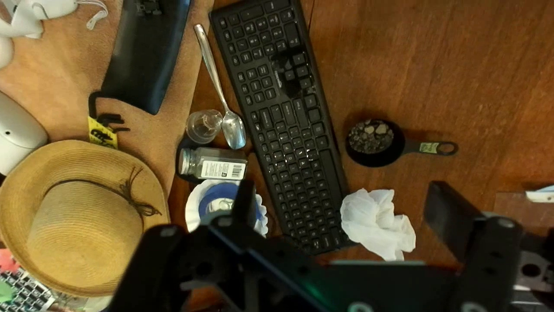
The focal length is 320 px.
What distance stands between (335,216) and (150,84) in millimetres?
389

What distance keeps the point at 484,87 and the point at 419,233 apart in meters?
0.273

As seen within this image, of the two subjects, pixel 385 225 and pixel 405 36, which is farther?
pixel 385 225

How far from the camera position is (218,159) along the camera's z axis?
0.527 metres

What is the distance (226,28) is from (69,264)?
466 millimetres

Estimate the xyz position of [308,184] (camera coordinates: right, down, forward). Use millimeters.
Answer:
(50, 49, 555)

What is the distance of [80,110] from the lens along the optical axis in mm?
584

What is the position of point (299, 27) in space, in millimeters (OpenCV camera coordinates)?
(30, -196, 481)

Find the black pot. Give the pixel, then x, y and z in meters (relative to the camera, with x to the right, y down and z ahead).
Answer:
[394,147], at (0.189, -0.016, 0.523)

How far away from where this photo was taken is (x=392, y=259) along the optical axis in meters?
0.548

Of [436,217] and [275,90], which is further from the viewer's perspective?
[275,90]

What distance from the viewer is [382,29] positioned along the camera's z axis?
480 mm

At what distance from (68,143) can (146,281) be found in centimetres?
57.7

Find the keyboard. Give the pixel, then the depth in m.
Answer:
(283, 125), 0.527 m

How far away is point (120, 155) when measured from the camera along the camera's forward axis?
1.877 feet

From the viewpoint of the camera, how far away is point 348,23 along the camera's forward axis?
0.483 meters

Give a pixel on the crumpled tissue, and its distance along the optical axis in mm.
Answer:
(379,222), 556 mm

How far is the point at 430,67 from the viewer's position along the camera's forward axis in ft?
1.605

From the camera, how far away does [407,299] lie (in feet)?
0.271

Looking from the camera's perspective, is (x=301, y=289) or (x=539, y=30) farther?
(x=539, y=30)
